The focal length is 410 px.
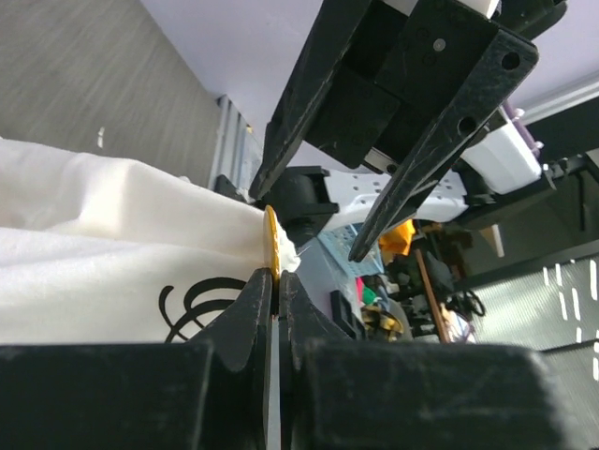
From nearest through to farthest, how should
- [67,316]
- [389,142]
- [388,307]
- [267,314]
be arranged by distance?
[267,314]
[67,316]
[389,142]
[388,307]

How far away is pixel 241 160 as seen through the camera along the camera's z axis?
0.680m

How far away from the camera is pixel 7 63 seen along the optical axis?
1.041 feet

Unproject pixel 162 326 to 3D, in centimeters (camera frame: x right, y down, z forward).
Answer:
(-5.9, 4.4, 17.0)

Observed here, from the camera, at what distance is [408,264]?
137.42 inches

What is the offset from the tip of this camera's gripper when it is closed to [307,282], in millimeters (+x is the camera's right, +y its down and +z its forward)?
(25, 90, 615)

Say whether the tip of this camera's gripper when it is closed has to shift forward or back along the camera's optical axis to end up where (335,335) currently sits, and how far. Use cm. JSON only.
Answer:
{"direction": "back", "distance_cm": 6.4}

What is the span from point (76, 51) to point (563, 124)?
0.901 m

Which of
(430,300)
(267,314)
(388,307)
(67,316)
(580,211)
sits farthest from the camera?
(580,211)

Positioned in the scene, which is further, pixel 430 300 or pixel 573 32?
pixel 430 300

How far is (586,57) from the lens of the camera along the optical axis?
698mm

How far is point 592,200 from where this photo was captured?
4.228 meters

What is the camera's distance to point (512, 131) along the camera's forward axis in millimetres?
419

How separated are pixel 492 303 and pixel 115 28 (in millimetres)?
4376

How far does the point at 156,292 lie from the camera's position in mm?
171

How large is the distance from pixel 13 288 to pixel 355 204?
1.195ft

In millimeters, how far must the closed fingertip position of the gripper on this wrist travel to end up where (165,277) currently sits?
52

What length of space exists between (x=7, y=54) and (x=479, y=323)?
4.384 meters

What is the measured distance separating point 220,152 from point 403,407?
2.037 ft

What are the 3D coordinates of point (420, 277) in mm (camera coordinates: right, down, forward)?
(948, 408, 3217)

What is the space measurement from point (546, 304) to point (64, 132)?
14.839 feet

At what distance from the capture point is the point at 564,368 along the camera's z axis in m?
3.689

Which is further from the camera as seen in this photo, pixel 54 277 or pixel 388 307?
pixel 388 307

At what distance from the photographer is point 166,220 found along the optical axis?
7.25 inches

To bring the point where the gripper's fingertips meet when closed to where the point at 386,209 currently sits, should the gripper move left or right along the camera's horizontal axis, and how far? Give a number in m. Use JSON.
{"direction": "right", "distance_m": 0.049}

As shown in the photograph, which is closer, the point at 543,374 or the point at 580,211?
the point at 543,374

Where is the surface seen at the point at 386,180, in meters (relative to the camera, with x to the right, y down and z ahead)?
(0.107, -0.055, 0.508)
